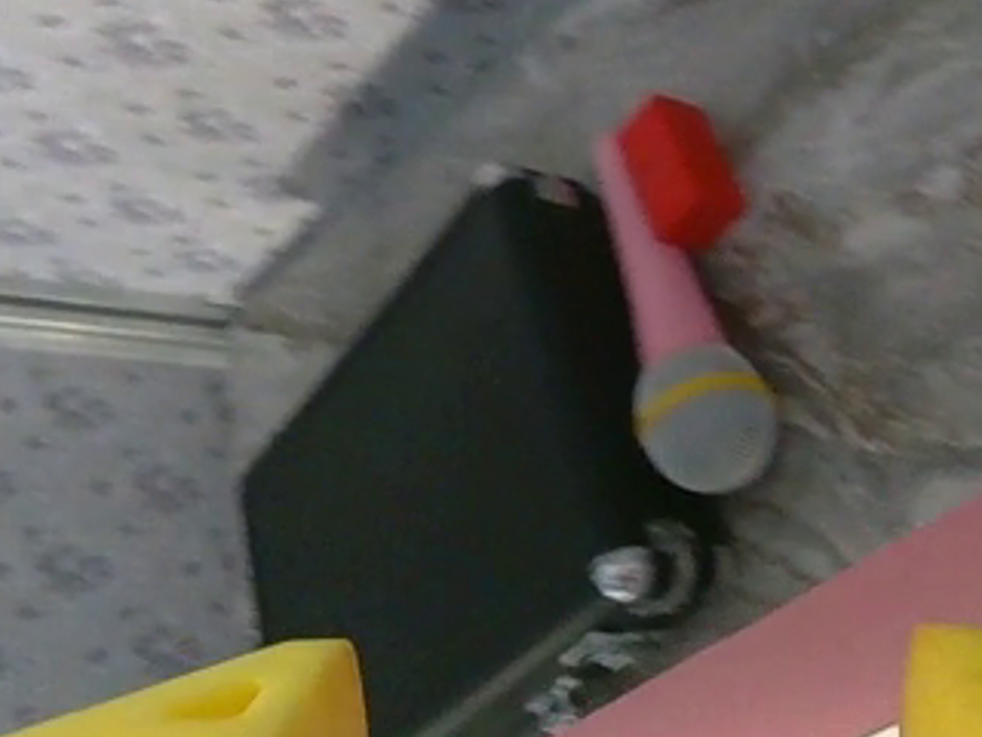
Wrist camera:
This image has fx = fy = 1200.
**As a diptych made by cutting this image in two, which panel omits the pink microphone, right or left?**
left

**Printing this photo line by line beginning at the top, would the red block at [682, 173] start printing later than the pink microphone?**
no

